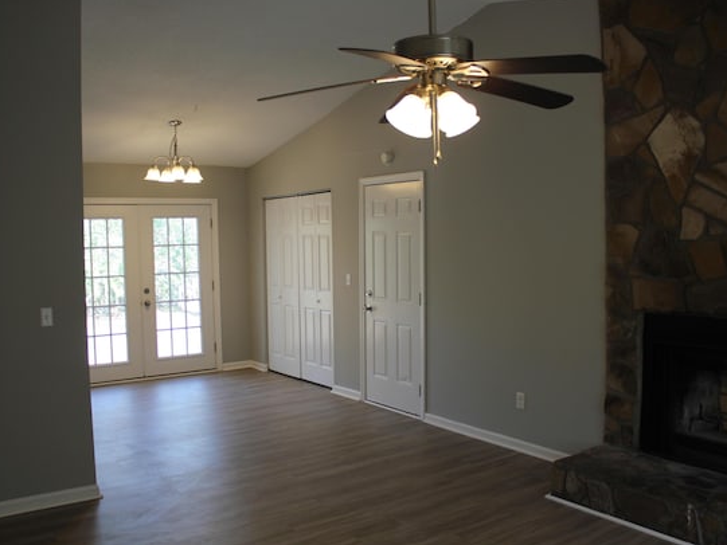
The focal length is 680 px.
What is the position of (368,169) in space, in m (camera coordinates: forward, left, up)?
(6.26, -0.05, 0.94)

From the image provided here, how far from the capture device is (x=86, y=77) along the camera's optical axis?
16.4 feet

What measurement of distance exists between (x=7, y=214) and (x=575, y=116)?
3.54 m

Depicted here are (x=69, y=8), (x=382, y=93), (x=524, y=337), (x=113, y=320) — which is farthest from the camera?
(x=113, y=320)

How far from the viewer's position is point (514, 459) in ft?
15.6

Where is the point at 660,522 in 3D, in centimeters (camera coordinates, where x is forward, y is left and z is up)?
(353, -152, -129)

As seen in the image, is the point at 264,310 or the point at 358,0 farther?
the point at 264,310

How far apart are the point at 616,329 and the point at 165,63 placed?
3.62 meters

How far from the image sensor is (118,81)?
513 cm

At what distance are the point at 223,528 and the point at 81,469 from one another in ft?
3.42

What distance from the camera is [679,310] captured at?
13.2ft

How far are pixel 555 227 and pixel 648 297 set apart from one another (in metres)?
0.79

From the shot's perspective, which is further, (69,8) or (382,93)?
(382,93)

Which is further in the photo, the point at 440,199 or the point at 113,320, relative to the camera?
the point at 113,320

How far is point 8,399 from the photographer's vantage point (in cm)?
388

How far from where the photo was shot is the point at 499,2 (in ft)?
15.9

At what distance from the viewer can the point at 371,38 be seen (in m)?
5.12

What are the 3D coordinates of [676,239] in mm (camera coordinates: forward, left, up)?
(4017, -1828, 192)

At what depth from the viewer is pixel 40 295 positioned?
3.96 m

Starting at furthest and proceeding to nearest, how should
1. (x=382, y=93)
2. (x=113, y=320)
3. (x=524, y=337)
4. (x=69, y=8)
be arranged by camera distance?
(x=113, y=320), (x=382, y=93), (x=524, y=337), (x=69, y=8)

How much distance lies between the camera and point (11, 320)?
3887mm

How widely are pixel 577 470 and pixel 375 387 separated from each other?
262 centimetres

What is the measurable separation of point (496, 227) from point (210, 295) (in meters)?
4.13
